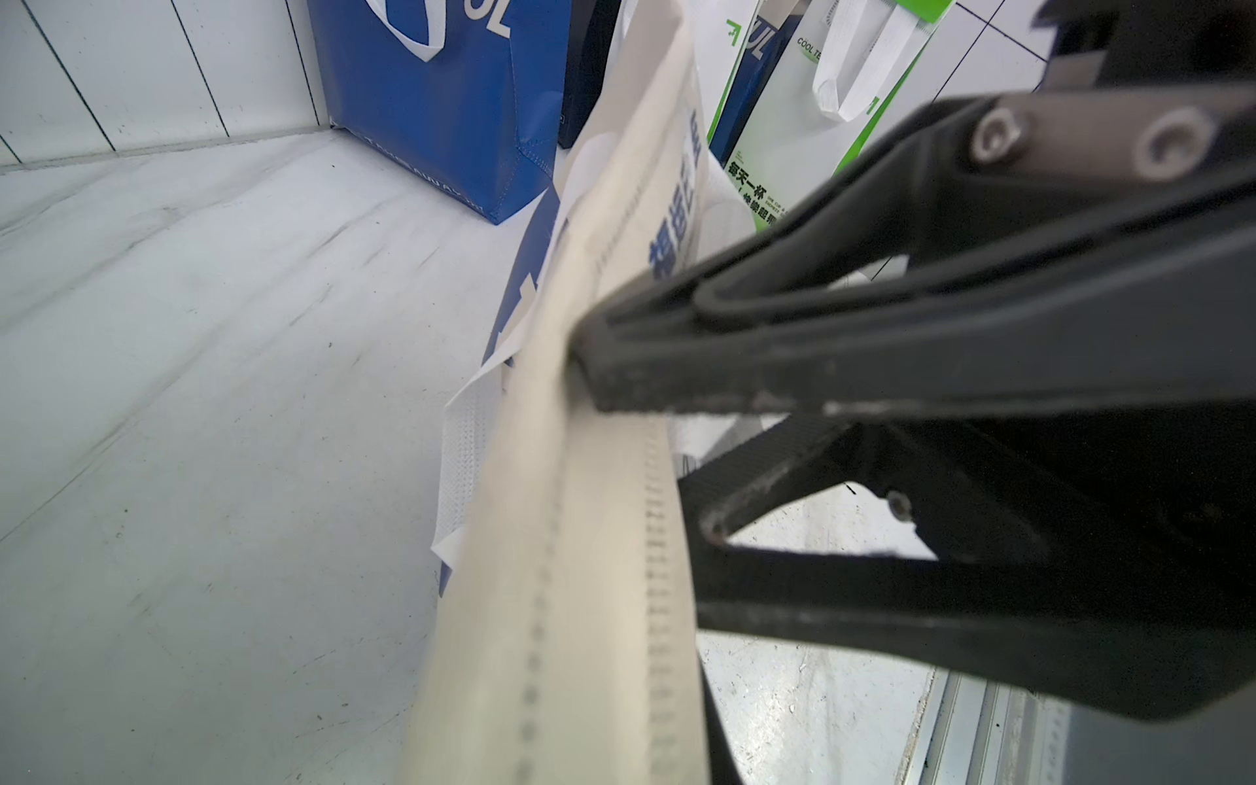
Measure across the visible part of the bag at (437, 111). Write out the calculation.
Real size ≈ 21.3 cm
Edge pixels: (329, 111), (560, 111)
Apparent size = 560 - 329 = 231 px
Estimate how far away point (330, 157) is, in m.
0.405
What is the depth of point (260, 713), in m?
0.204
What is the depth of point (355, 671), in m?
0.222
